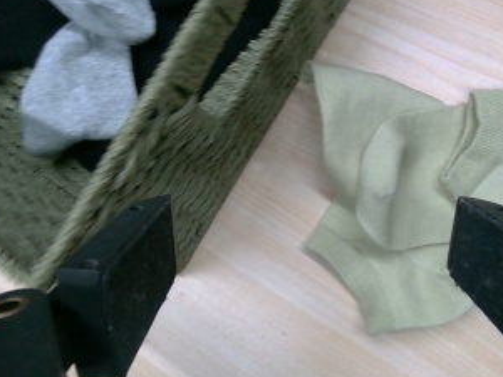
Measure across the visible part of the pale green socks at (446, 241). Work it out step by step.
True span ≈ 12.8 cm
Opposite edges: (443, 322), (453, 106)
Span in the image = sqrt((453 - 443)^2 + (322 - 106)^2) = 216 px
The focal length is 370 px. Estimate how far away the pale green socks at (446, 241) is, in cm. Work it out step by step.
Distance = focal length * true span / span in the image = 370 * 12.8 / 216 = 21.9 cm
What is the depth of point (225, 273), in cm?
23.4
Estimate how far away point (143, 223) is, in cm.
8.0
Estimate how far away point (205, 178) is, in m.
0.194
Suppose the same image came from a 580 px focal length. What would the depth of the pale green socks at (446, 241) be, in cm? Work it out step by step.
Distance = focal length * true span / span in the image = 580 * 12.8 / 216 = 34.4 cm
